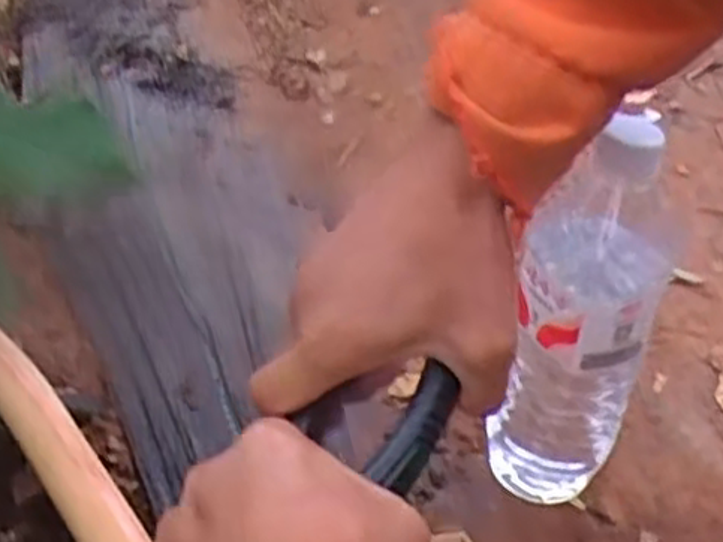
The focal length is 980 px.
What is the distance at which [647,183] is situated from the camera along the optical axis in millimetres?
443

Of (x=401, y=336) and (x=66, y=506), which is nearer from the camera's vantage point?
(x=401, y=336)

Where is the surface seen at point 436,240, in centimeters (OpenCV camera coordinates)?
(2.7, -1.1, 35.8)

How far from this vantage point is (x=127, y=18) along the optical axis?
90.9cm

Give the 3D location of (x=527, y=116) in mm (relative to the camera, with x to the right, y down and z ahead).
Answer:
(58, -54, 345)

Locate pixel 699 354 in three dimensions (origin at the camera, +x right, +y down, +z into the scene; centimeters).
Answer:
(23.1, 5.7, 68.1)

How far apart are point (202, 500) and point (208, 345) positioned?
0.878 ft

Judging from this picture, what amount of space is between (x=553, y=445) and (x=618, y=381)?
56 mm

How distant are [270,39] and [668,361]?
0.489 meters

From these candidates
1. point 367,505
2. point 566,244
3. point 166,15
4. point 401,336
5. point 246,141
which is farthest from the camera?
point 166,15

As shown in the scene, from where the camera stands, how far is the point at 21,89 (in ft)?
3.100

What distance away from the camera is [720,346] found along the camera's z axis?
0.689 metres

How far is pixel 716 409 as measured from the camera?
2.140 feet

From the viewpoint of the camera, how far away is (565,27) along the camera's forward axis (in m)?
0.336

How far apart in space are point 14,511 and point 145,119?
416 mm

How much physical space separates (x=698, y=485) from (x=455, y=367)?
0.299 metres

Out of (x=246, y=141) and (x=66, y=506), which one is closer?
(x=66, y=506)

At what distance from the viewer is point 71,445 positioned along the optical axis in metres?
0.460

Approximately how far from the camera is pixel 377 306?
0.360m

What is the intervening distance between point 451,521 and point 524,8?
306 millimetres

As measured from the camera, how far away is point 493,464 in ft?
1.895

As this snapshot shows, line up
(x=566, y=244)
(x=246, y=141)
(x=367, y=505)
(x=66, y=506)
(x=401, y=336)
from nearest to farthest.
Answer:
(x=367, y=505) → (x=401, y=336) → (x=66, y=506) → (x=566, y=244) → (x=246, y=141)

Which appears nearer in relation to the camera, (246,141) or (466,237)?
(466,237)
